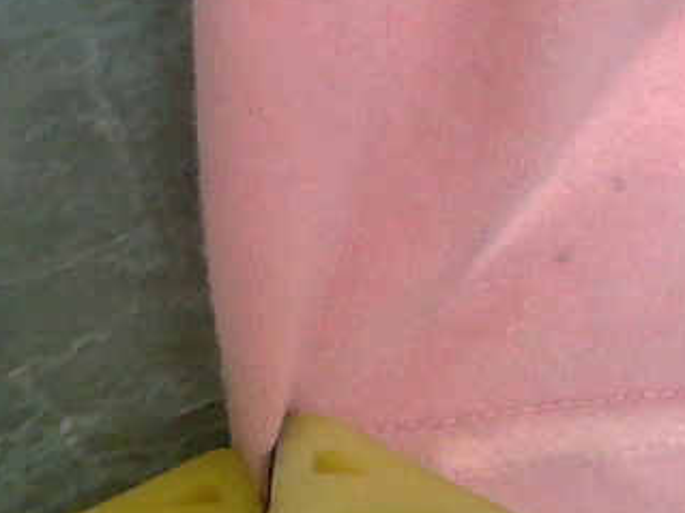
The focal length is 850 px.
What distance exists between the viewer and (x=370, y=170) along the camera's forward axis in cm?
8.9

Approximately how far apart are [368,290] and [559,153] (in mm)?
26

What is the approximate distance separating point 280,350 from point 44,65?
38 millimetres

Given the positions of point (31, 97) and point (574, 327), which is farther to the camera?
point (574, 327)

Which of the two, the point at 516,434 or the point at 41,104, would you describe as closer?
the point at 41,104

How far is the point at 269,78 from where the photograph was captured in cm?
8.4

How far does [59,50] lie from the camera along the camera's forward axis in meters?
0.080

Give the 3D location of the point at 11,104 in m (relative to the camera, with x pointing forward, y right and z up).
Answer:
(0.080, -0.033, 0.015)

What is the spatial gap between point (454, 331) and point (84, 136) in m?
0.045

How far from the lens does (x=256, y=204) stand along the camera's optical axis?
86 mm

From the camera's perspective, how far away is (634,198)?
10.1 centimetres

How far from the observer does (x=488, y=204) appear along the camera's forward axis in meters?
0.093

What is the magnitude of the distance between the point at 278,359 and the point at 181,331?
1.1 cm

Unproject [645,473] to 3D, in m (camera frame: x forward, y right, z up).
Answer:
(0.110, 0.036, -0.026)

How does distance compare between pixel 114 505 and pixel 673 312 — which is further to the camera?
pixel 673 312

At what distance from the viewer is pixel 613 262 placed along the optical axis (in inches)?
4.01

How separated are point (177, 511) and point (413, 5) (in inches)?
2.15

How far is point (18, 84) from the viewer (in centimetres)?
8.0

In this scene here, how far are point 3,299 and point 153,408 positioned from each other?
20 millimetres

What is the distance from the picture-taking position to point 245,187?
0.282ft

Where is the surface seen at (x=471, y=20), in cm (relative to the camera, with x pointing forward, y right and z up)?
(8.9, 1.4, 2.5)
